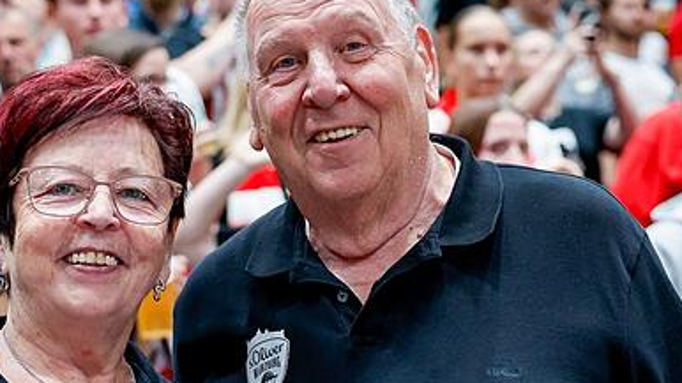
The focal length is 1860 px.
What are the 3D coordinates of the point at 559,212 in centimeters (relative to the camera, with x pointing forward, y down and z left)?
(267, 3, -31)

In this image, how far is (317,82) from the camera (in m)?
2.65

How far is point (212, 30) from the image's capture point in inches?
314

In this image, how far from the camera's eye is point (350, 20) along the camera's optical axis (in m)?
2.68

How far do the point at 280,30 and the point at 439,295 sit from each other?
0.45 m

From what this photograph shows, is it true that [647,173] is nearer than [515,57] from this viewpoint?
Yes

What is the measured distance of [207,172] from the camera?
19.0 ft

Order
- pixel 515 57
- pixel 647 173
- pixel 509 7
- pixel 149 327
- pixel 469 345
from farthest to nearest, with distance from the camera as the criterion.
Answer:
pixel 509 7
pixel 515 57
pixel 647 173
pixel 149 327
pixel 469 345

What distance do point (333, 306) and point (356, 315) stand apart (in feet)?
0.15

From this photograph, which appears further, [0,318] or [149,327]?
[149,327]

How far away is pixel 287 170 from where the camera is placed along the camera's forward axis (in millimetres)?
2737

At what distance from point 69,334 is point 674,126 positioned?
10.3 ft

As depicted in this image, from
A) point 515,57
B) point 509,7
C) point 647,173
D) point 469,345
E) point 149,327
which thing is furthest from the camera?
point 509,7

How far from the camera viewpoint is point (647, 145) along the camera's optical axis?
18.1 feet

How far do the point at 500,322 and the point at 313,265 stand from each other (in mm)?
309

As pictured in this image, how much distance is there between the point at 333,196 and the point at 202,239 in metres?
2.30

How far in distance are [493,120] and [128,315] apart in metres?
2.48

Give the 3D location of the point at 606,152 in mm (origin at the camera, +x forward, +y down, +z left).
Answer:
(7719, -160, -1096)

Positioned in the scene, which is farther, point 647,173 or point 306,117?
point 647,173

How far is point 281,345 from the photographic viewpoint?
2.70 metres

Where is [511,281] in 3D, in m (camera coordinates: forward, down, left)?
(2.61, 0.13, -0.24)

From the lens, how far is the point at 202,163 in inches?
224

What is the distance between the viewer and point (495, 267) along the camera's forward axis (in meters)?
2.63
